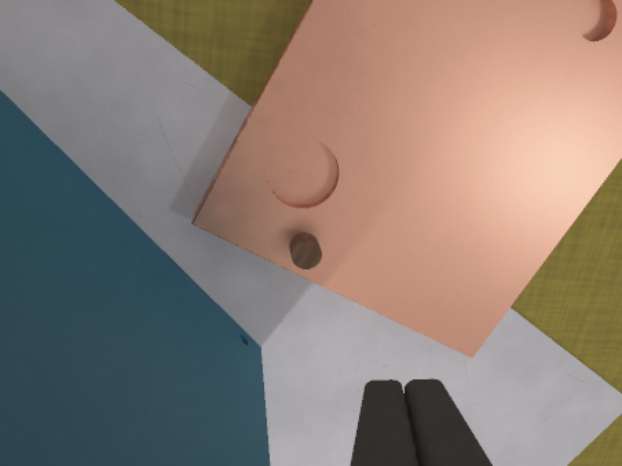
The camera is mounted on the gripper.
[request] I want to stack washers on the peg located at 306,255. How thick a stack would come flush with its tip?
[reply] 0.01 m
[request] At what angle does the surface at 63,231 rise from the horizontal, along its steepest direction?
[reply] 90 deg
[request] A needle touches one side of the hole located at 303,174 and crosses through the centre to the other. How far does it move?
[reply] 0.03 m
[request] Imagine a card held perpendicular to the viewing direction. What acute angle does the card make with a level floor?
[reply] 22 deg
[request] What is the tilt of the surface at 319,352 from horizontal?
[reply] 0 deg
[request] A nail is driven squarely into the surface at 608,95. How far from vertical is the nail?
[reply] 0 deg
